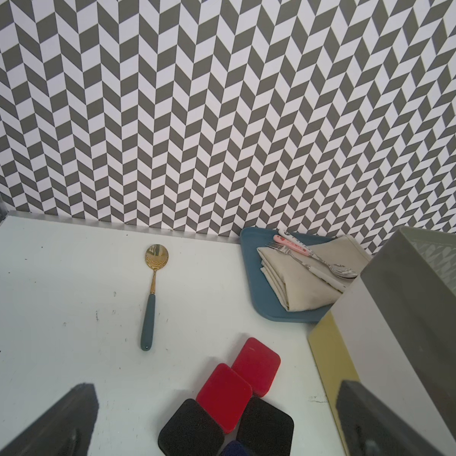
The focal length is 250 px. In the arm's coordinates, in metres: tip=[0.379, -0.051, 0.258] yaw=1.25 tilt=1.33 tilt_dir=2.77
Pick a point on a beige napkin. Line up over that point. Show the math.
Beige napkin: at (300, 280)
Where the gripper would land: below the image
Offset right in the image ≈ 0.228 m
Offset up in the image ≈ 0.270 m
Image right, in the arm's axes = (cos(yaw), sin(yaw)) = (cos(1.25), sin(1.25)) = (0.315, 0.949)
Image up, in the arm's axes = (-sin(yaw), cos(yaw)) = (-0.949, 0.315)
Move = offset right × image right + offset up × image up = 0.228 × (0.315, 0.949) + 0.270 × (-0.949, 0.315) = (-0.184, 0.301) m
Target = tip + move = (0.379, -0.051) + (-0.184, 0.301) = (0.195, 0.250) m
Distance to move = √((-0.184)² + 0.301²) = 0.353 m
Lined up before moving (within 0.02 m)? 0.353 ≥ 0.02, so no
